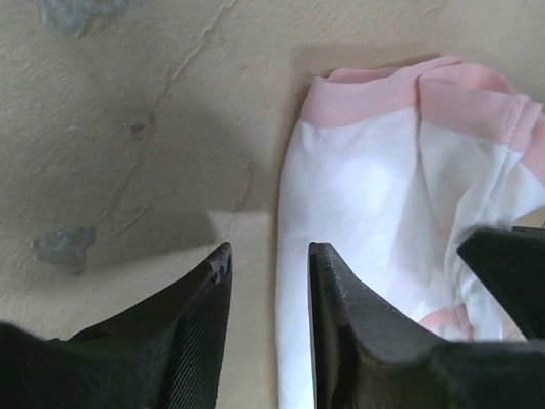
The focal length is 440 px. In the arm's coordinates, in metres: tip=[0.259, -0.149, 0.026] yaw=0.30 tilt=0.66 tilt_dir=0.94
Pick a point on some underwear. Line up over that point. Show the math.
Underwear: pixel (373, 185)
Spot straight below the gripper: (254, 227)
Offset right in the image ≈ 0.045 m
Offset up in the image ≈ 0.012 m
Image right, in the arm's axes = (cos(yaw), sin(yaw)) = (cos(0.30), sin(0.30)) = (0.955, 0.296)
Image up, in the arm's axes = (-sin(yaw), cos(yaw)) = (-0.296, 0.955)
Move = offset right × image right + offset up × image up = 0.045 × (0.955, 0.296) + 0.012 × (-0.296, 0.955) = (0.039, 0.025) m
Goal = tip + move = (0.259, -0.149) + (0.039, 0.025) = (0.298, -0.124) m
Length of the move = √(0.039² + 0.025²) = 0.046 m
Lined up to begin with (within 0.02 m)? 0.046 ≥ 0.02, so no
